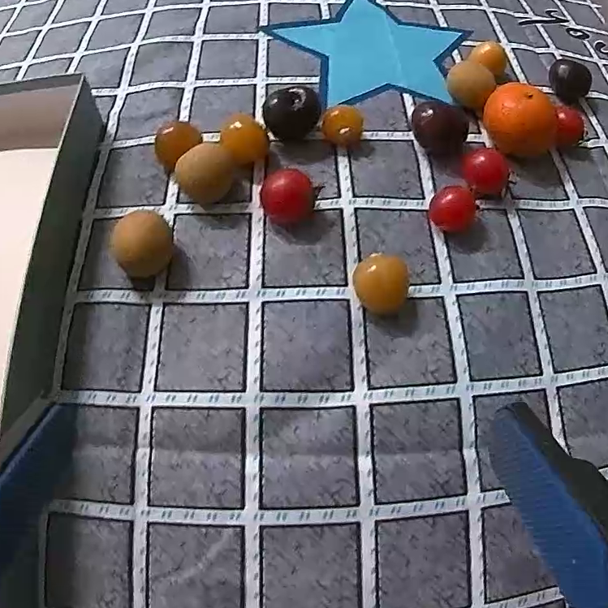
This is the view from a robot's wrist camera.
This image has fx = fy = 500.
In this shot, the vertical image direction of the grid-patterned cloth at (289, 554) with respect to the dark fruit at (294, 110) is down.
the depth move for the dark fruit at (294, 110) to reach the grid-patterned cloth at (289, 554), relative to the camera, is closer
